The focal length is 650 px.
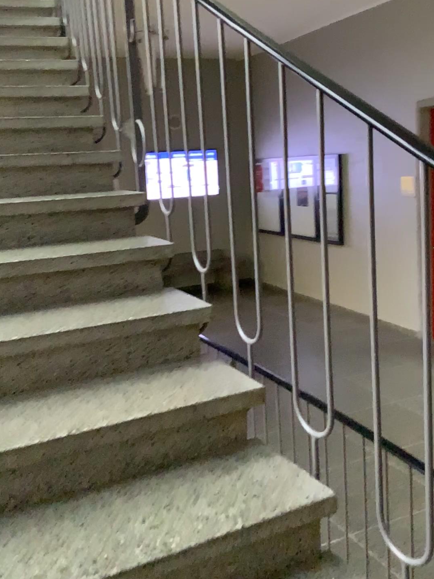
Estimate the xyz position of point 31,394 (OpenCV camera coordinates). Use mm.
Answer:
(-482, 272, 1702)

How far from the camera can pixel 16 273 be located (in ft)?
6.47

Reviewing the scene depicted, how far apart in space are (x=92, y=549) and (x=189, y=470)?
0.35 m

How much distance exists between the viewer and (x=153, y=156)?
7.16 ft

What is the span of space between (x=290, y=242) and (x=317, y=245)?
7 centimetres

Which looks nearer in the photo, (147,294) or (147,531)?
(147,531)

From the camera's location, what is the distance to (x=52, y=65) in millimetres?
3327

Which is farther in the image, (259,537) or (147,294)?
(147,294)

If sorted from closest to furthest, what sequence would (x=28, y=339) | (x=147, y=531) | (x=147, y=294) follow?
1. (x=147, y=531)
2. (x=28, y=339)
3. (x=147, y=294)

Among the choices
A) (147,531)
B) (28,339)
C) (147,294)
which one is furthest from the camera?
(147,294)

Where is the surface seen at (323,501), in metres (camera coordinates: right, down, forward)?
(0.24, 0.47, 1.46)

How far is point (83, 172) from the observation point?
8.32 ft

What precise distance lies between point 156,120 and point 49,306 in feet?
2.41

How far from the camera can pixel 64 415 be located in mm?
1545

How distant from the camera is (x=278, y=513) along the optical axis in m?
1.39

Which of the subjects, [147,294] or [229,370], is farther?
[147,294]

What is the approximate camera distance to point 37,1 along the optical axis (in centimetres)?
408

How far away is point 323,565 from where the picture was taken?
1508 mm

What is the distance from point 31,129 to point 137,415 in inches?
66.1

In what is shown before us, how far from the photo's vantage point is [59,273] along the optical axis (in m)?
2.03

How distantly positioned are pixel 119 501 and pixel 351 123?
0.95m

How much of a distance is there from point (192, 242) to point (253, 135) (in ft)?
1.71

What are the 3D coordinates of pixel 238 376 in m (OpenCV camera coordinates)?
(0.06, 0.23, 1.75)
